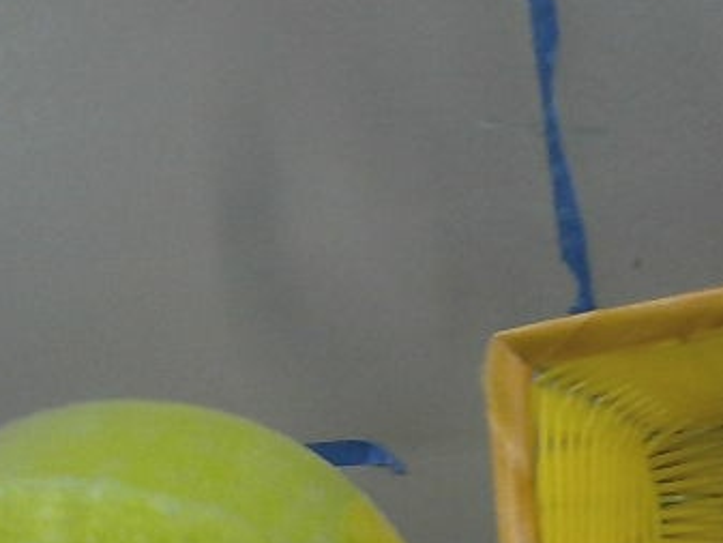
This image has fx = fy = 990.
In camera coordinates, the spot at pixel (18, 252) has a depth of 474mm.
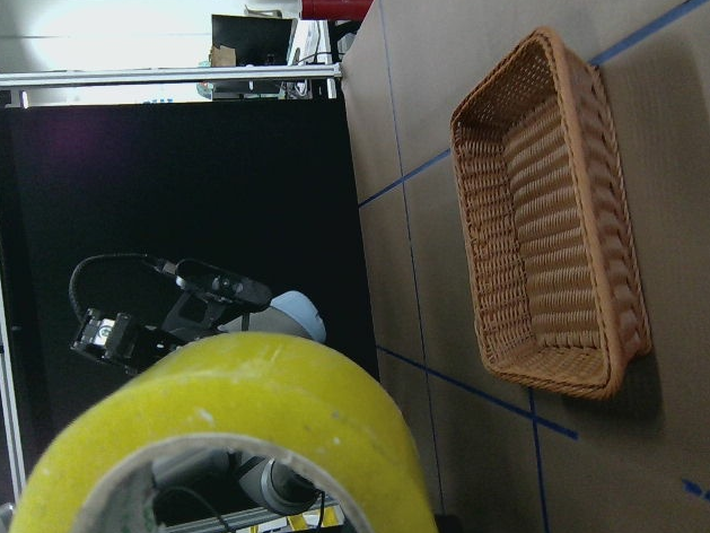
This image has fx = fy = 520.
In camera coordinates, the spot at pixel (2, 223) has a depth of 1289mm.
